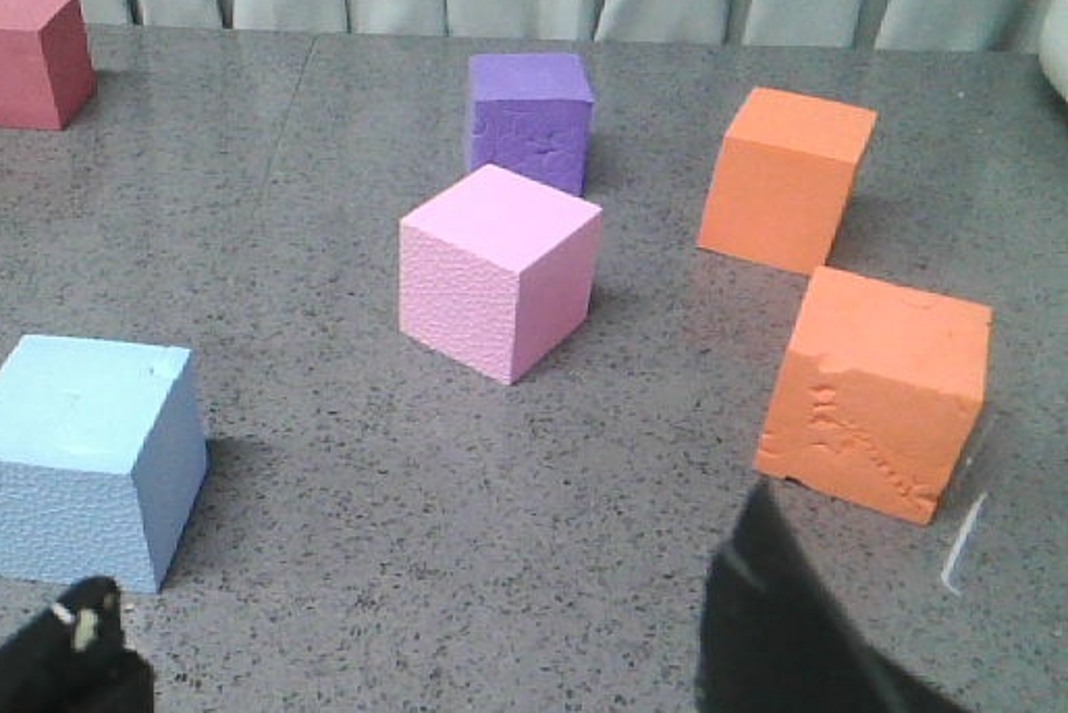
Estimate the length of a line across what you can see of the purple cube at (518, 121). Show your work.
True span ≈ 6.1 cm
Opposite edges: (468, 119), (588, 124)
Apparent span = √((588 − 468)² + (124 − 119)²) = 120 px
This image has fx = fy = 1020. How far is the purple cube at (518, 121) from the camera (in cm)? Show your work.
Distance = focal length × true span ÷ apparent span = 1020 × 6.1 ÷ 120 = 51.9 cm
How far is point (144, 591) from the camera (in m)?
0.35
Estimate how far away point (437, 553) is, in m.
0.36
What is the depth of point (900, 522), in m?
0.37
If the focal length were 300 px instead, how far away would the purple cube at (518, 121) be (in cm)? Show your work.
Distance = focal length × true span ÷ apparent span = 300 × 6.1 ÷ 120 = 15.2 cm
